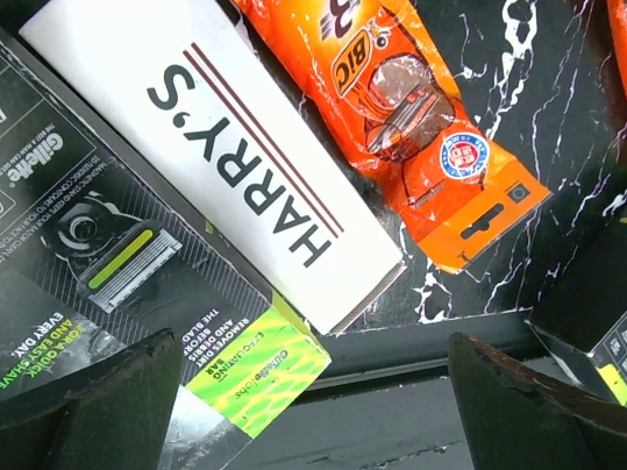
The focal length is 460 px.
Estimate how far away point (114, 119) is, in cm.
15.4
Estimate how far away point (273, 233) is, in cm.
19.2
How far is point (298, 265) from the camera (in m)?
0.20
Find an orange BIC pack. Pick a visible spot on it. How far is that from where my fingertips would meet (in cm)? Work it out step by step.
Where the fingertips would meet: at (318, 342), depth ≈ 14.9 cm
Orange BIC pack: at (362, 57), depth ≈ 20.4 cm
Forward = object depth - fingertip depth = 20.4 - 14.9 = 5.5 cm
Right of the fingertips ≈ 1.9 cm
Down from the fingertips ≈ -12.1 cm
Total distance = √(forward² + right² + down²) = √(5.5² + 1.9² + (-12.1)²) = 13.4 cm
